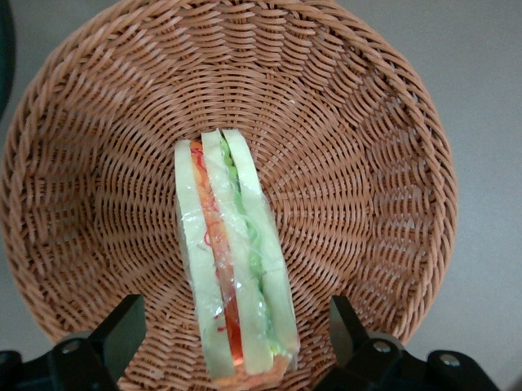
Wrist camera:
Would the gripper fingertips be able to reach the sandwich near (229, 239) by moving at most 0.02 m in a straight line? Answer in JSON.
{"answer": false}
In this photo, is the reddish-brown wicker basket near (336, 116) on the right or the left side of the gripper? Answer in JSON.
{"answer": "right"}
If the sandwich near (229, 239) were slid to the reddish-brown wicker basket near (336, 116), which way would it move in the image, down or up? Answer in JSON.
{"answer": "up"}
